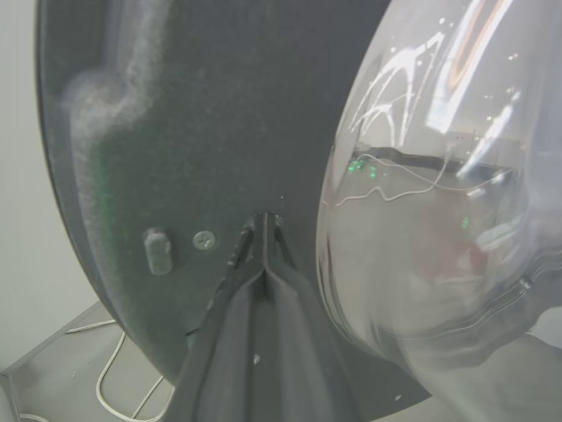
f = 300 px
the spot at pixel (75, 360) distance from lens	68 cm.
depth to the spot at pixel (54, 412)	58 cm.
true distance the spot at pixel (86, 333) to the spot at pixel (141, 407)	30 cm.
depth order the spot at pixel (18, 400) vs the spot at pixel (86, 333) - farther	The spot at pixel (86, 333).
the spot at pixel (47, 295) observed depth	62 cm.
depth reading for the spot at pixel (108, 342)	71 cm.
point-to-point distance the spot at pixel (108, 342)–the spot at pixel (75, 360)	8 cm.
